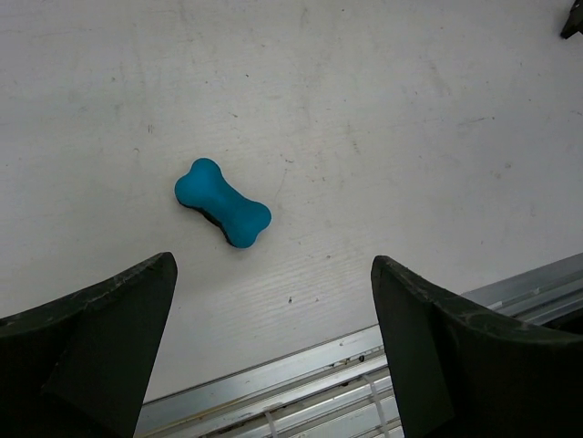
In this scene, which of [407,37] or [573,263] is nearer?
[407,37]

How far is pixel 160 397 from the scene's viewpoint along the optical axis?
10.78 inches

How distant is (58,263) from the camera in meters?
0.259

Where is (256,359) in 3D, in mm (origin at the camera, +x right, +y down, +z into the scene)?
(-23, 111, 289)

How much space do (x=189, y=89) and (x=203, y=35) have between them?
0.046 metres

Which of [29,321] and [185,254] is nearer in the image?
[29,321]

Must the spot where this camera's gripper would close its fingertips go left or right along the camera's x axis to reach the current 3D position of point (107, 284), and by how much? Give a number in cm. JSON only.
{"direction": "left", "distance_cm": 4.8}

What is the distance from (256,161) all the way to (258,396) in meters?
0.193

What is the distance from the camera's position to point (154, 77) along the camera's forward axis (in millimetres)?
275

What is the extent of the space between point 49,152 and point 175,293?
0.452ft

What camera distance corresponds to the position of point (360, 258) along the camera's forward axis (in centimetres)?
31.0

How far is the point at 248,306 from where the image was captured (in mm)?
288

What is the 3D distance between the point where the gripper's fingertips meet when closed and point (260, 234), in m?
0.143

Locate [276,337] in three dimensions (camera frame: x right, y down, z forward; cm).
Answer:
(-0.7, 9.4, 29.3)

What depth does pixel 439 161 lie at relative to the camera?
0.328 m

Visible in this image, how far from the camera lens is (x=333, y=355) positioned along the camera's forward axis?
306mm

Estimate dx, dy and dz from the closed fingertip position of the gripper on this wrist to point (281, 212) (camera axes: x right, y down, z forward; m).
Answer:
(0.002, -0.025, 0.146)

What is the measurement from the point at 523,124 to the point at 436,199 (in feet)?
0.408

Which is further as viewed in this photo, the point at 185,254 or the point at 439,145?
the point at 439,145

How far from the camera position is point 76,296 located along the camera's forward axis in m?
0.097

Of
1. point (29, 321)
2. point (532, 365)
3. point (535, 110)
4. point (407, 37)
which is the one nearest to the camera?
point (532, 365)

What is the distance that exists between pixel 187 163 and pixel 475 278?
0.919 feet

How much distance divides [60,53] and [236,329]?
24.7 cm

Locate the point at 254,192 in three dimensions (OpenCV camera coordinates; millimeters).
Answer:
(-24, -25, 291)

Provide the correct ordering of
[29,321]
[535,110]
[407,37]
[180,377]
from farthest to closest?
[535,110]
[407,37]
[180,377]
[29,321]

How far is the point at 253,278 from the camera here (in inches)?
11.40

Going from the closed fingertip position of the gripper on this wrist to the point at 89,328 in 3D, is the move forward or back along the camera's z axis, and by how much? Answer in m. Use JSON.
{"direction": "back", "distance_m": 0.063}
